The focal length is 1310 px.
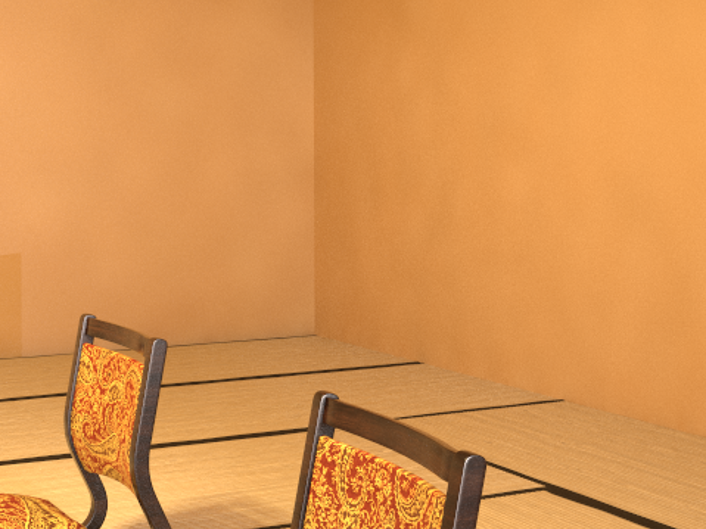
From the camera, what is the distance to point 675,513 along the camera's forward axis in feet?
11.1

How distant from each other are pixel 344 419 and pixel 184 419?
2593 millimetres

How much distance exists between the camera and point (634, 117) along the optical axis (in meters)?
4.49

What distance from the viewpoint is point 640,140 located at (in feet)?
14.7

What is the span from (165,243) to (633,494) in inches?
123

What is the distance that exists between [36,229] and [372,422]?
4173 mm

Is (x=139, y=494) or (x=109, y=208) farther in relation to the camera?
(x=109, y=208)

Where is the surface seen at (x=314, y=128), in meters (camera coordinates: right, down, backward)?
(-0.19, -0.67, -6.47)

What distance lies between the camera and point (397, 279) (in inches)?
231

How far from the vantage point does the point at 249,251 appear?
635 centimetres

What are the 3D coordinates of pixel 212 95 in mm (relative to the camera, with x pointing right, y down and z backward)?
(-669, -810, -6197)

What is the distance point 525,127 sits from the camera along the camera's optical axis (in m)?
5.01

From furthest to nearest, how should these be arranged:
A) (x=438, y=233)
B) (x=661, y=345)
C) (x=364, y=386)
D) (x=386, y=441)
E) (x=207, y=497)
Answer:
(x=438, y=233)
(x=364, y=386)
(x=661, y=345)
(x=207, y=497)
(x=386, y=441)

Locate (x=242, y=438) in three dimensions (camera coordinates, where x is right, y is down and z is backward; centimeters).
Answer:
(-36, 56, -420)

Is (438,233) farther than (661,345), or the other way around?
(438,233)

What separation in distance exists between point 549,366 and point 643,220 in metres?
0.75

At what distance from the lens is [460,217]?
5413 mm

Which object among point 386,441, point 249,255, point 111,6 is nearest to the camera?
point 386,441

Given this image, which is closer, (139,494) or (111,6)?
(139,494)

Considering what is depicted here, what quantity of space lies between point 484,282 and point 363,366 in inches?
27.1

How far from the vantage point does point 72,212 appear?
590 centimetres

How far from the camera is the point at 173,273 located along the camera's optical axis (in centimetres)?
616

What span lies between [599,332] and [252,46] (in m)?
2.45
